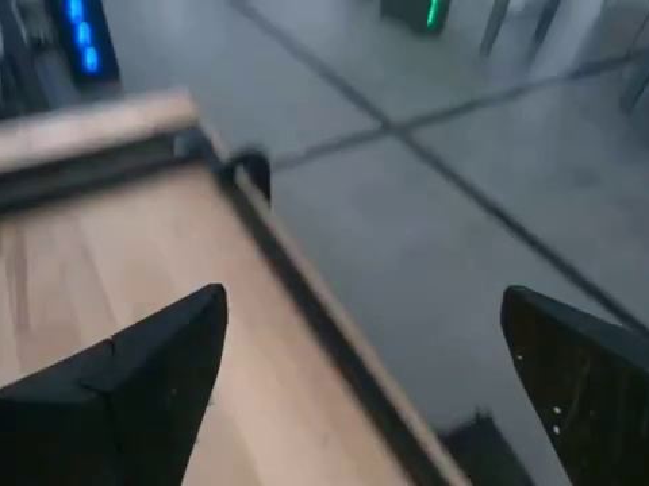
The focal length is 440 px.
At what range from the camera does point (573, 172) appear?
2.110 metres

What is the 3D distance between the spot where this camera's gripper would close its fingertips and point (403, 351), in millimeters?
1338

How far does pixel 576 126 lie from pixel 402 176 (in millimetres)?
1164

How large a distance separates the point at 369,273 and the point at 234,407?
1.260 meters

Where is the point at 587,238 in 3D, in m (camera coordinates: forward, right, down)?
(1.792, 1.075, -0.019)

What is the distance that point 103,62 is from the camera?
92.23 inches

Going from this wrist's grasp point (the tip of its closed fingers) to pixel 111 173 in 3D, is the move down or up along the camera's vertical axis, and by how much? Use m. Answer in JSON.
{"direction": "up", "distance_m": 0.105}

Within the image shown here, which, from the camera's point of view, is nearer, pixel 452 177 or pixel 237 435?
pixel 237 435

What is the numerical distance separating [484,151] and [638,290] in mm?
930

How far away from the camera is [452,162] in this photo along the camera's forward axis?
2.108 metres

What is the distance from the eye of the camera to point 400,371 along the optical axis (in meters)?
1.336

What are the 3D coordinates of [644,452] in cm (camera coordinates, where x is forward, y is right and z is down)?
(6.7, 4.9, 3.2)

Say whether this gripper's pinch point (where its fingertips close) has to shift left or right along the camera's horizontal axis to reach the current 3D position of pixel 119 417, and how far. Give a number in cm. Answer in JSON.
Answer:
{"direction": "left", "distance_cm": 4.0}

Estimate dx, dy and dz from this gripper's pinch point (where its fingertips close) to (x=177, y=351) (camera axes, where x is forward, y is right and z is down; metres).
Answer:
(-0.025, -0.037, 0.003)

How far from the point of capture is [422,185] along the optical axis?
1.970 m

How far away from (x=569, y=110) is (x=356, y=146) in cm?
136.1

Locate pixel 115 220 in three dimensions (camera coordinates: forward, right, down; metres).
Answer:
(0.499, -0.241, -0.026)

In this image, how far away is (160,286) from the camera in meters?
0.441

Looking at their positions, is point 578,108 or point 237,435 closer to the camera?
point 237,435

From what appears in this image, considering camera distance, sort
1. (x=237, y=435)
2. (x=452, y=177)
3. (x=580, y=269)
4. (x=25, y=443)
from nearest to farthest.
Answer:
(x=25, y=443)
(x=237, y=435)
(x=580, y=269)
(x=452, y=177)

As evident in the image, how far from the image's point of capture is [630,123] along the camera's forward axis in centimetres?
247.3

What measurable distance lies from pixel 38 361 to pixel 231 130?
76.63 inches

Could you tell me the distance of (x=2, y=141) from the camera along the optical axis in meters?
0.575

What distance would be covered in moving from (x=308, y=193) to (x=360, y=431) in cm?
157.6

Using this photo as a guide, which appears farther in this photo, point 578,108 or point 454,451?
point 578,108

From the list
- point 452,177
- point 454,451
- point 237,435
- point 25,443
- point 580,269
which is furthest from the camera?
point 452,177

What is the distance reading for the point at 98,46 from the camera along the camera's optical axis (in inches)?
89.27
